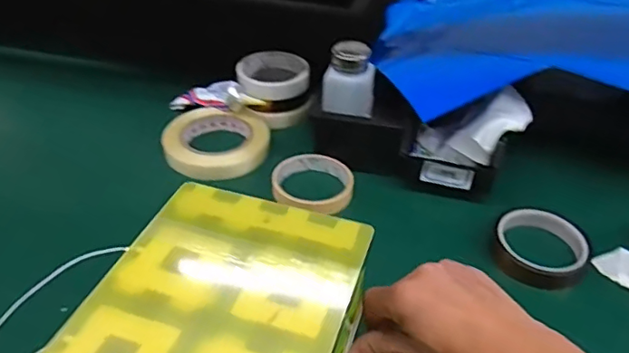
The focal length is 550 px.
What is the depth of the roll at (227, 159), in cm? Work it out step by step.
Endpoints: (160, 144), (270, 144)
Physical span ≈ 13.3 cm
Span in the image = 270 - 160 = 110 px
Distance = focal length * physical span / span in the image = 550 * 13.3 / 110 = 66.5 cm
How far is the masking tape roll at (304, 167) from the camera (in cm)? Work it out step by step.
Endpoints: (271, 184), (354, 184)
Physical span ≈ 9.2 cm
Span in the image = 354 - 271 = 83 px
Distance = focal length * physical span / span in the image = 550 * 9.2 / 83 = 61.0 cm
